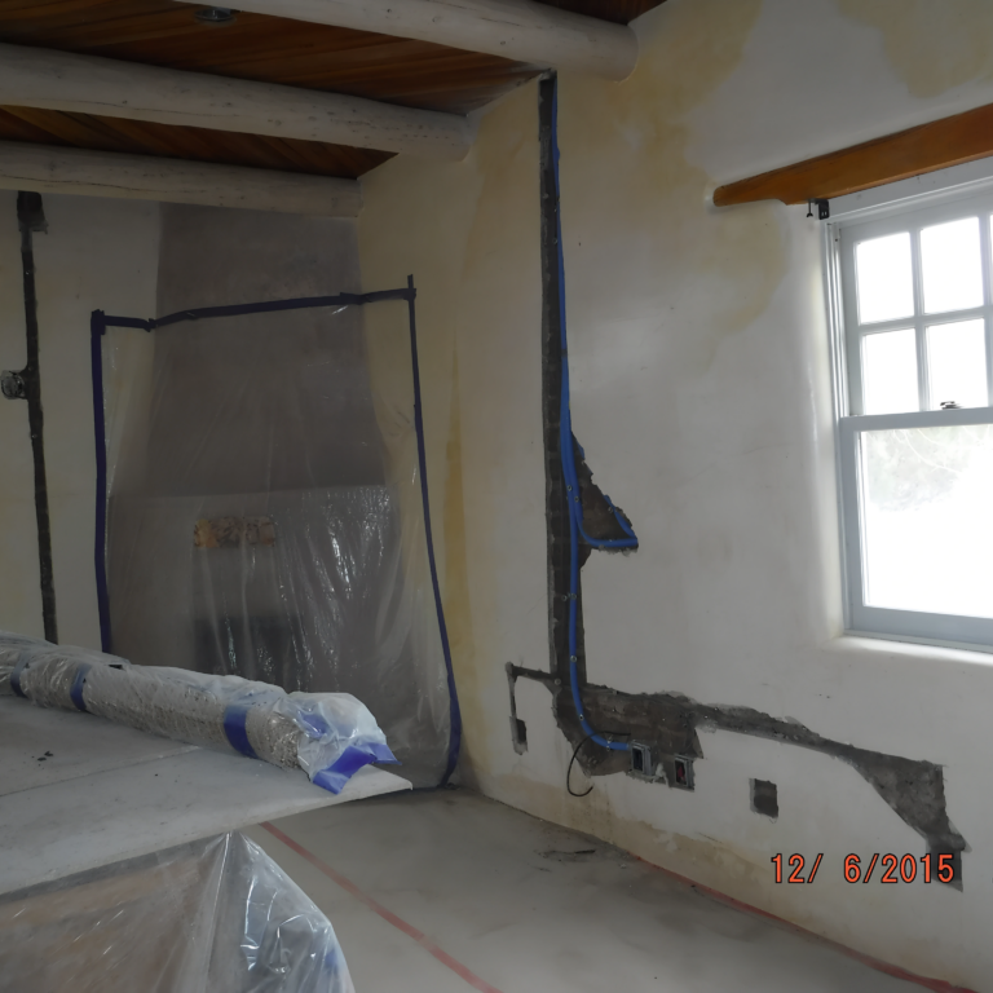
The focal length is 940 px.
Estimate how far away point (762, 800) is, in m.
2.930
